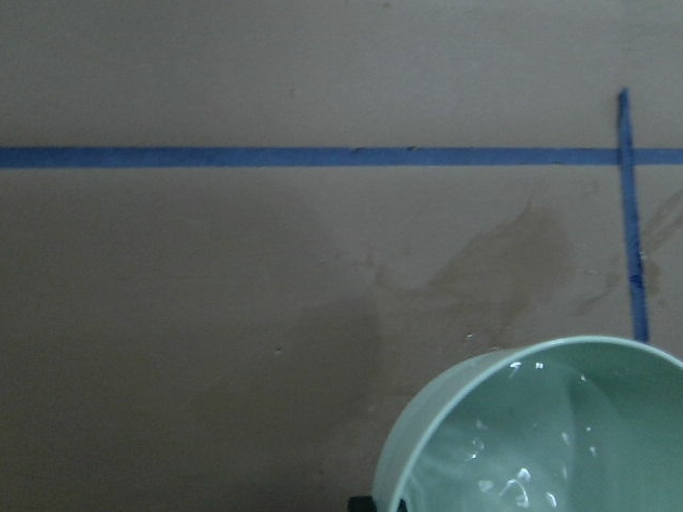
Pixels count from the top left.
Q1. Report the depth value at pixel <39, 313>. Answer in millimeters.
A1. 222 millimeters

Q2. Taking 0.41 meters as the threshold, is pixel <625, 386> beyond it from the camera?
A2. no

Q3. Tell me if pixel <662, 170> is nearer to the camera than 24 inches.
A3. yes

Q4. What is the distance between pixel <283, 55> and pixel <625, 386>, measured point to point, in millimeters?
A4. 211 millimeters

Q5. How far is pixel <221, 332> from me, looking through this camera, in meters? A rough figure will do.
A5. 0.24 meters

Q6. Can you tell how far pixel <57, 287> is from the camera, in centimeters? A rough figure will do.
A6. 22 centimeters

